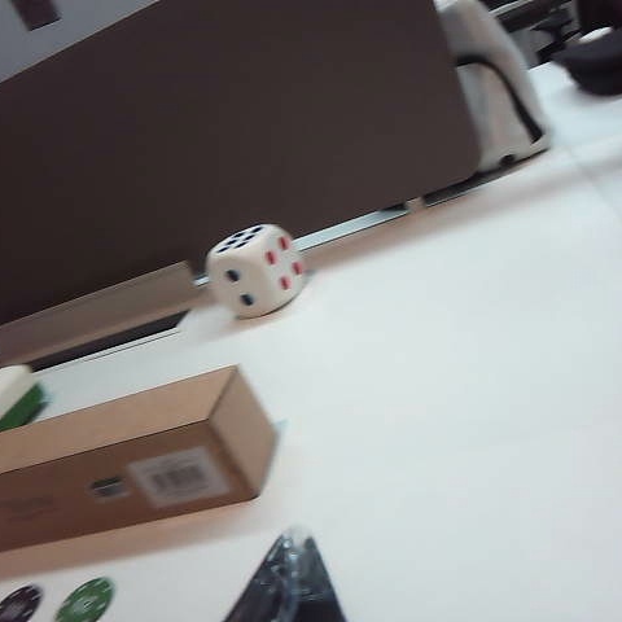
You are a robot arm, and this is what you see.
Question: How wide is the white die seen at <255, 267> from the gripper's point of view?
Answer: 11.2 cm

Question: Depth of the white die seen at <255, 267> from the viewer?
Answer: 63.1 cm

